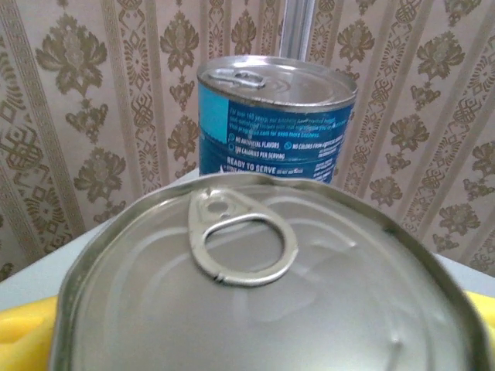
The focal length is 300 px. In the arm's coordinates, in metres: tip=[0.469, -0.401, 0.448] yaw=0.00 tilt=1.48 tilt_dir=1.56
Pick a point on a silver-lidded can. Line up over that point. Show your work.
Silver-lidded can: at (275, 114)
Going straight down, the gripper lands at: (255, 296)
Error right in the image ~ 0.008 m
Error up in the image ~ 0.065 m
Image right, in the arm's axes = (cos(yaw), sin(yaw)) = (cos(0.00), sin(0.00)) = (1.000, 0.000)
Image up, in the arm's axes = (-sin(yaw), cos(yaw)) = (0.000, 1.000)
Move = error right * image right + error up * image up = 0.008 * (1.000, 0.000) + 0.065 * (0.000, 1.000) = (0.008, 0.065) m
Target = tip + move = (0.469, -0.401) + (0.008, 0.065) = (0.477, -0.336) m
Length of the move = sqrt(0.008**2 + 0.065**2) = 0.065 m
Lined up before moving (within 0.02 m)? 0.065 >= 0.02, so no
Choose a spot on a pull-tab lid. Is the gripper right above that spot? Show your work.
Pull-tab lid: at (272, 81)
Going straight down, the gripper lands at: (255, 296)
Error right in the image ~ 0.008 m
Error up in the image ~ 0.095 m
Image right, in the arm's axes = (cos(yaw), sin(yaw)) = (cos(0.00), sin(0.00)) = (1.000, 0.000)
Image up, in the arm's axes = (-sin(yaw), cos(yaw)) = (0.000, 1.000)
Move = error right * image right + error up * image up = 0.008 * (1.000, 0.000) + 0.095 * (0.000, 1.000) = (0.008, 0.095) m
Target = tip + move = (0.469, -0.401) + (0.008, 0.095) = (0.477, -0.306) m
Length of the move = sqrt(0.008**2 + 0.095**2) = 0.095 m
Lined up (within 0.02 m)? 0.095 >= 0.02, so no
